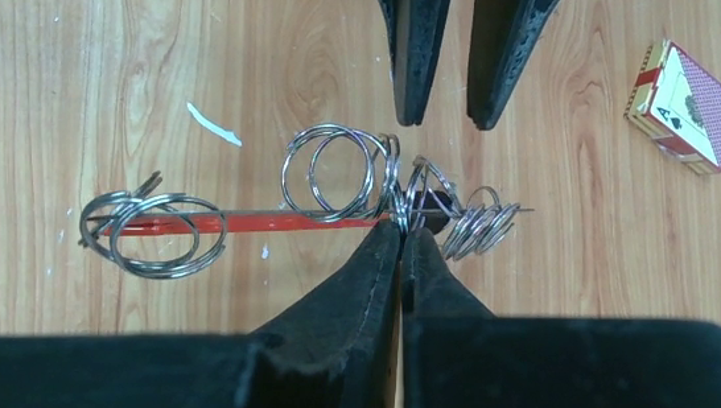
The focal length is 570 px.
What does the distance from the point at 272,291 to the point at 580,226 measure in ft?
0.697

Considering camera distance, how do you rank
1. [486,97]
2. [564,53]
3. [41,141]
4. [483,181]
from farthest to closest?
[564,53] > [483,181] > [41,141] > [486,97]

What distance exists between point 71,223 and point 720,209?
0.451 metres

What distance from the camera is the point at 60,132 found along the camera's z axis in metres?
0.282

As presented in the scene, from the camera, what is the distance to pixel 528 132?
36.9 cm

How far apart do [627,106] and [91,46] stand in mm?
346

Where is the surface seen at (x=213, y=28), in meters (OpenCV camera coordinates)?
(-0.077, -0.093, 0.305)

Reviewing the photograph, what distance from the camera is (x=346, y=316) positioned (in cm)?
8.9

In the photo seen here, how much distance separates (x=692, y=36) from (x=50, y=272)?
46.6 centimetres

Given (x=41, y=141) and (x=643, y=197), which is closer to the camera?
(x=41, y=141)

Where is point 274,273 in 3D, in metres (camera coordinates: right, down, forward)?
(-0.045, 0.037, 0.313)

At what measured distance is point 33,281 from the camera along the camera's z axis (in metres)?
0.278

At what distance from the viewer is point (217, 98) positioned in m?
0.305

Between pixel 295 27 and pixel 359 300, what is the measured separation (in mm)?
253

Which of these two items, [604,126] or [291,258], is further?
[604,126]

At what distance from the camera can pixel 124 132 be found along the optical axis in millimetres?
291

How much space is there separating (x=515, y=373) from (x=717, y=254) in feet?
1.586

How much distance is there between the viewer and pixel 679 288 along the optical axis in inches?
16.19

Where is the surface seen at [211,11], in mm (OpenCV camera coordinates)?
(-78, -102, 304)

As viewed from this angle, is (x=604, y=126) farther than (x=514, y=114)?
Yes

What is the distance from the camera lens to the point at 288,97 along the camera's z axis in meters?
0.317

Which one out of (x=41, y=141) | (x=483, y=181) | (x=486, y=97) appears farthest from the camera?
(x=483, y=181)

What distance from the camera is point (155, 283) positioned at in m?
0.295
